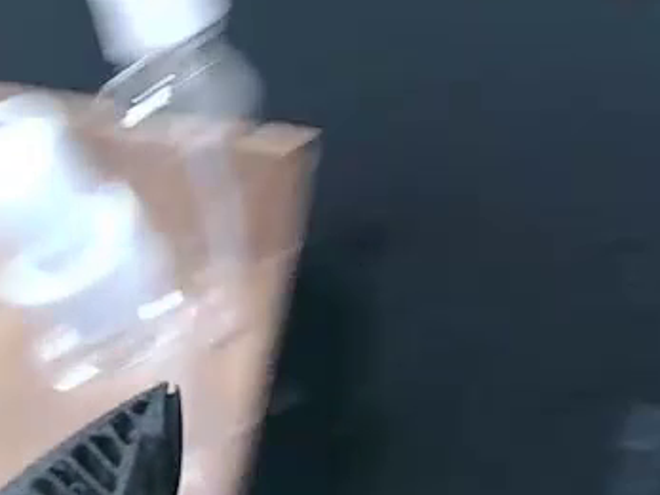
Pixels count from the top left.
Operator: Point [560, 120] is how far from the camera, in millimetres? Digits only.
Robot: 345
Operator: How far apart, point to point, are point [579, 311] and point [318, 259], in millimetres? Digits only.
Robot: 86
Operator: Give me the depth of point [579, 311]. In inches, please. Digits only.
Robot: 11.4
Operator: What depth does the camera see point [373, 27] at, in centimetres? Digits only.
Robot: 37.5
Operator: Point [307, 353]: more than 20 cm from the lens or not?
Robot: Yes.
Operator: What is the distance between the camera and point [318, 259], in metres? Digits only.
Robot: 0.296
